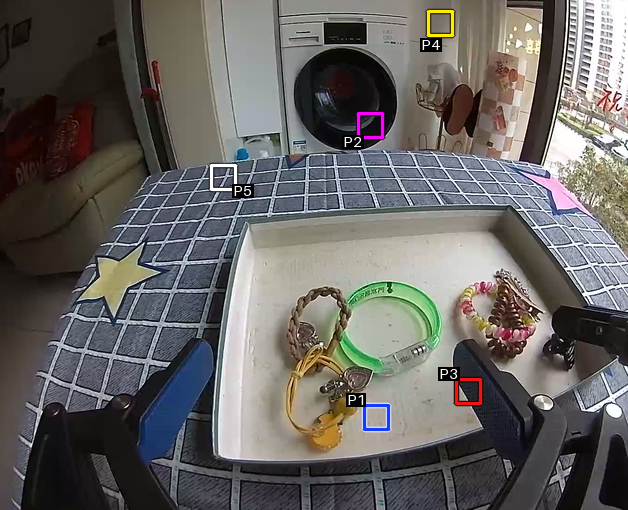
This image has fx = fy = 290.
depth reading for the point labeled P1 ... 15.9 cm.
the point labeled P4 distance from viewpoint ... 97.6 cm.
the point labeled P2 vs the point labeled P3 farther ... The point labeled P2.
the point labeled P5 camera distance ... 43.1 cm.
